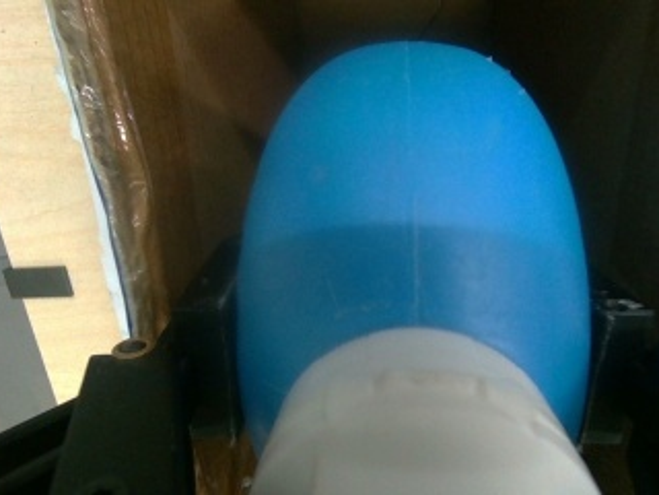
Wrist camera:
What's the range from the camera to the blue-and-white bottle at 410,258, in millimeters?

67 mm

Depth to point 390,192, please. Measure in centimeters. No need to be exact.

7 cm

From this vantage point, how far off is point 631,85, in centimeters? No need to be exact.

9 cm

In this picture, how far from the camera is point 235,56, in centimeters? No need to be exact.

13 cm

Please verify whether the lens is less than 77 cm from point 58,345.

Yes

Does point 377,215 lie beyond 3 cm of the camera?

Yes

